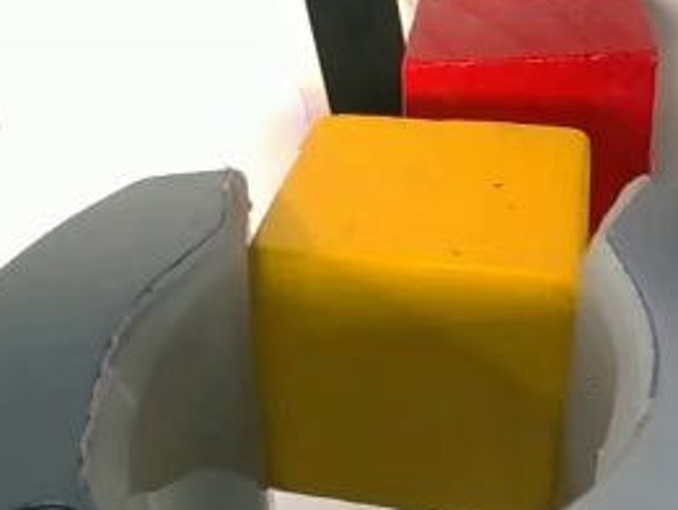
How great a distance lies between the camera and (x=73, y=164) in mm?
230

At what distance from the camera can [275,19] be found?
0.21m

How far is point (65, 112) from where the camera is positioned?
0.734 ft

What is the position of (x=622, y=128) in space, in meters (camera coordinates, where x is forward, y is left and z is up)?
(0.167, -0.045, 0.020)

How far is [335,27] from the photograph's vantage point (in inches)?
8.11

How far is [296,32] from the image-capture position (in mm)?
208

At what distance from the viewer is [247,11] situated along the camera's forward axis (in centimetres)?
20.7

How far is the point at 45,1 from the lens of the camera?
211 millimetres

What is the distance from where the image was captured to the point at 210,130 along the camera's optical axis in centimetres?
22.1

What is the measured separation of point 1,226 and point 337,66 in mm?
94

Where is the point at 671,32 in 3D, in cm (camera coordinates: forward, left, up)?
(19.8, -6.3, 4.2)

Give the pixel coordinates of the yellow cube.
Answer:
(420,311)

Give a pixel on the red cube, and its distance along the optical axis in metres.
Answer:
(534, 71), 0.164 metres

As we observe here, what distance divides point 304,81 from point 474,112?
54 mm
